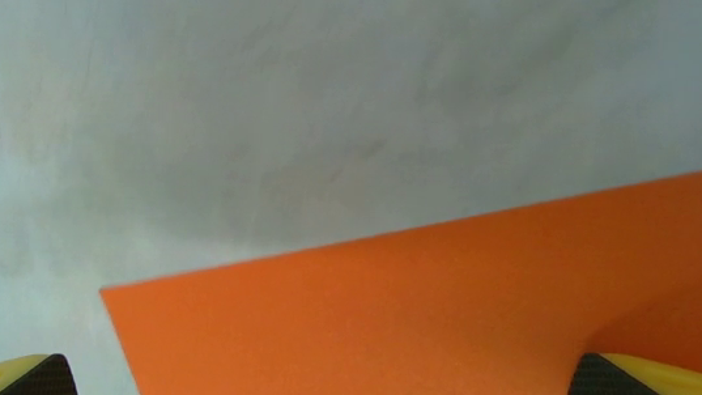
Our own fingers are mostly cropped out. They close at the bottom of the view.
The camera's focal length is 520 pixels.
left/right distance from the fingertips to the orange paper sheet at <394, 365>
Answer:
0.6 inches to the right
